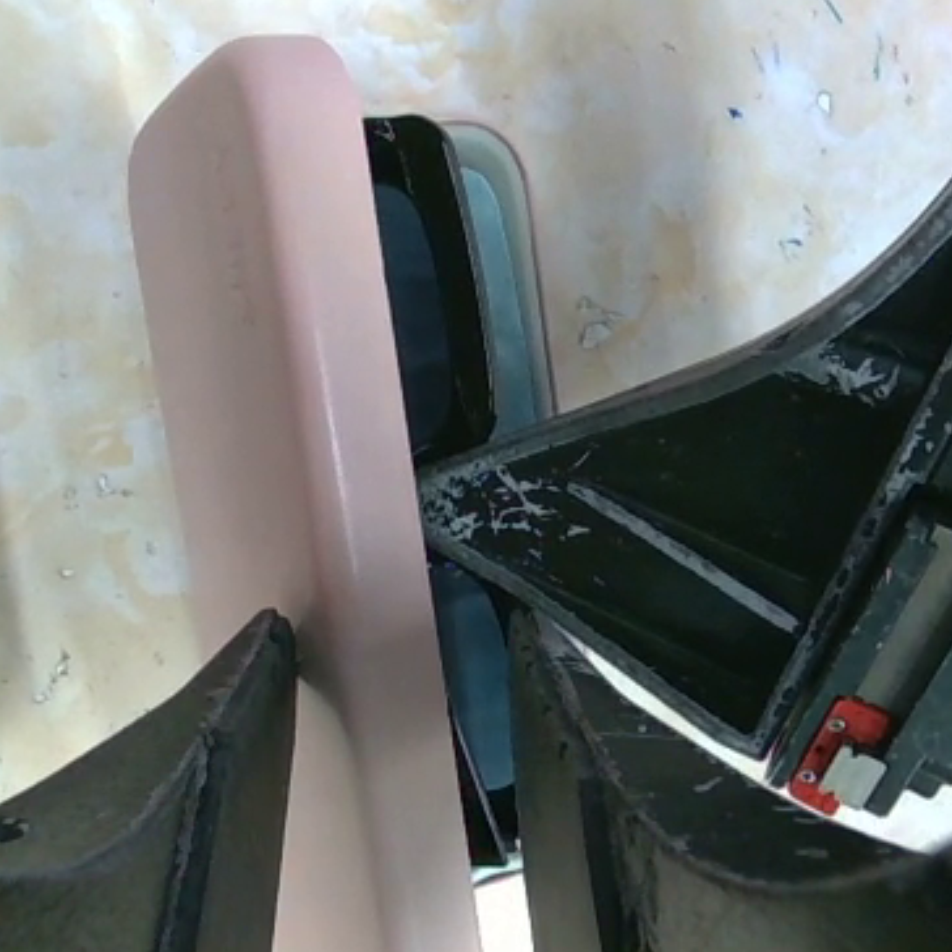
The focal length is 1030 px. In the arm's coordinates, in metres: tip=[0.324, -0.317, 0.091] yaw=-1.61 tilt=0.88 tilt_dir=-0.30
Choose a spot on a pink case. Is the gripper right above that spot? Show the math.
Pink case: pixel (255, 221)
Where the gripper would land: (404, 640)
Offset right in the image ≈ -0.023 m
Offset up in the image ≈ 0.057 m
Image right, in the arm's axes = (cos(yaw), sin(yaw)) = (cos(-1.61), sin(-1.61)) = (-0.039, -0.999)
Image up, in the arm's axes = (-sin(yaw), cos(yaw)) = (0.999, -0.039)
Move = offset right · image right + offset up · image up = -0.023 · (-0.039, -0.999) + 0.057 · (0.999, -0.039) = (0.058, 0.021) m
New position = tip + move = (0.324, -0.317) + (0.058, 0.021) = (0.382, -0.296) m
Distance to move = √(0.058² + 0.021²) = 0.062 m
Lined up (within 0.02 m)? 0.062 ≥ 0.02, so no
